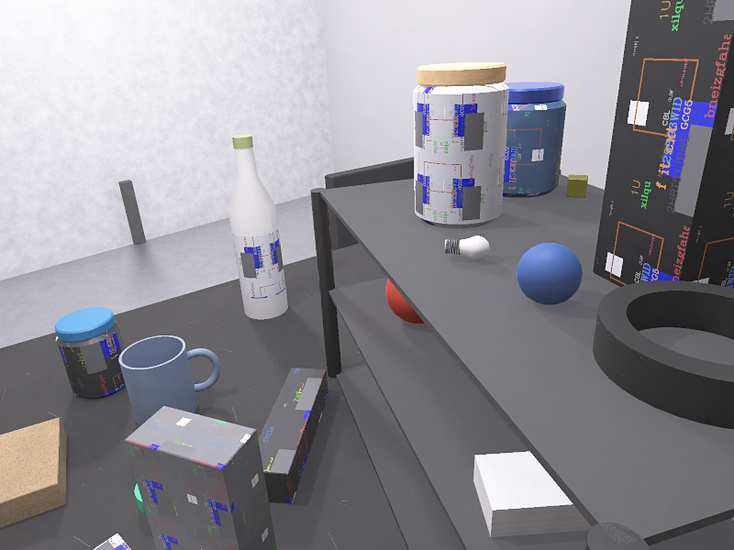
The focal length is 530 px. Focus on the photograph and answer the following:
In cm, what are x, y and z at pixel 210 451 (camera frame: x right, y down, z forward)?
(-11.0, 12.4, 36.9)

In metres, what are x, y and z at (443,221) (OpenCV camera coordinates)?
(0.070, -0.049, 0.479)

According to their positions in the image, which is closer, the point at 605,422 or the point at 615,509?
the point at 615,509

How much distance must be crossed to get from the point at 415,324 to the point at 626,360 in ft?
1.125

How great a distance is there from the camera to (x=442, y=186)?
18.35 inches

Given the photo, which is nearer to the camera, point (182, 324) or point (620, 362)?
point (620, 362)

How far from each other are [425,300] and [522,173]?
0.257 meters

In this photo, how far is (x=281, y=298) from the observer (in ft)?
2.959

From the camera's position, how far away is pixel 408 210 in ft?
1.775

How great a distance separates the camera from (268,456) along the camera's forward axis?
54.0 cm

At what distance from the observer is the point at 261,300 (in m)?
0.883

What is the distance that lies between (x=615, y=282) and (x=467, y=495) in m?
0.180

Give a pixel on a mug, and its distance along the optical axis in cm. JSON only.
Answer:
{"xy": [164, 377], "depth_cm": 62.8}

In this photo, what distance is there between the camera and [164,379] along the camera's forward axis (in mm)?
629

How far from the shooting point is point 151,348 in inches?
27.00

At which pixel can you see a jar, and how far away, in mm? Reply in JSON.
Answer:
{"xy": [533, 138], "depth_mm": 531}

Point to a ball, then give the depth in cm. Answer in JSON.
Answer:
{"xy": [549, 273], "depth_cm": 31.8}

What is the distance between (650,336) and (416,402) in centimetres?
21.4

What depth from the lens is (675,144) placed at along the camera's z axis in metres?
0.299

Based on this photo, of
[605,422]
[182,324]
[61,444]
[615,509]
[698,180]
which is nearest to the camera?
[615,509]
